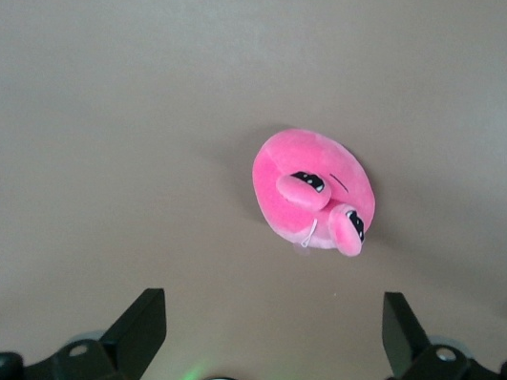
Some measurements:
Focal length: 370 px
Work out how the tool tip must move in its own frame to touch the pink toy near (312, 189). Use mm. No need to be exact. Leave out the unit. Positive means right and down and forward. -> +26, -25, +248
